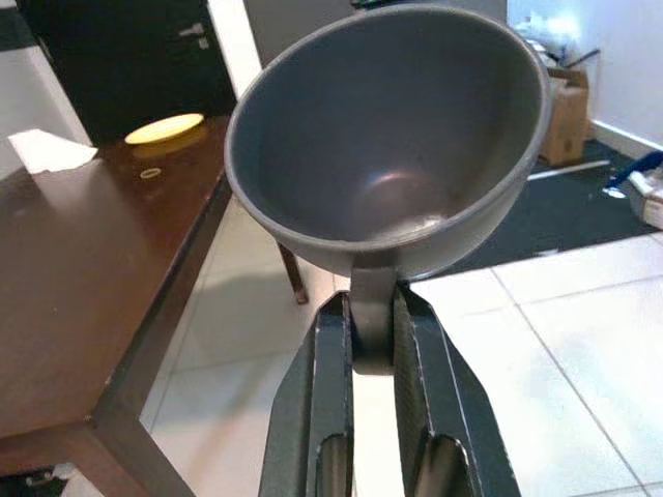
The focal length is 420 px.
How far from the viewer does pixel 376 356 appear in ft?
0.32

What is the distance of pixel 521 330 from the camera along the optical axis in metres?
1.11

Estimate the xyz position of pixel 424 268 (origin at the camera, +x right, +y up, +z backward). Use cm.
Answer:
(2.2, -0.5, -10.6)

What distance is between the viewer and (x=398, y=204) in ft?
0.56

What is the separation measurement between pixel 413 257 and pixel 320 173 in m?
0.08

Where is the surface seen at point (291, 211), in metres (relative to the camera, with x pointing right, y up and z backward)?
(-0.015, 0.013, -0.154)

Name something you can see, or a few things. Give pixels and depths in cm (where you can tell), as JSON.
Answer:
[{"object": "white napkin", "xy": [47, 151], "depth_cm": 101.7}, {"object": "bowl", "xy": [388, 134], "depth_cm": 16.6}, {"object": "yellow plate", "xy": [164, 129], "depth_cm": 111.0}, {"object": "table", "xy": [84, 258]}]

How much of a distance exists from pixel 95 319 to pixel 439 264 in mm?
442

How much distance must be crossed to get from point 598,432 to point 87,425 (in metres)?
0.91

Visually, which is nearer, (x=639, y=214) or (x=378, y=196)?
(x=378, y=196)

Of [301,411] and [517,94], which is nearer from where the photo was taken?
[301,411]

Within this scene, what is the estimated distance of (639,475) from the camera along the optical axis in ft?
2.49

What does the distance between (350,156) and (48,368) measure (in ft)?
1.24

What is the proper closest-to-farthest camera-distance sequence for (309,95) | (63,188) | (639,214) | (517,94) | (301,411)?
1. (301,411)
2. (517,94)
3. (309,95)
4. (63,188)
5. (639,214)

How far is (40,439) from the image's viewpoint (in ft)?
1.10

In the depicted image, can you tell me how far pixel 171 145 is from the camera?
100.0 centimetres

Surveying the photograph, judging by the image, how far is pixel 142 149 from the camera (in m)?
1.02

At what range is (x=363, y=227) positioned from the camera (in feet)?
0.55
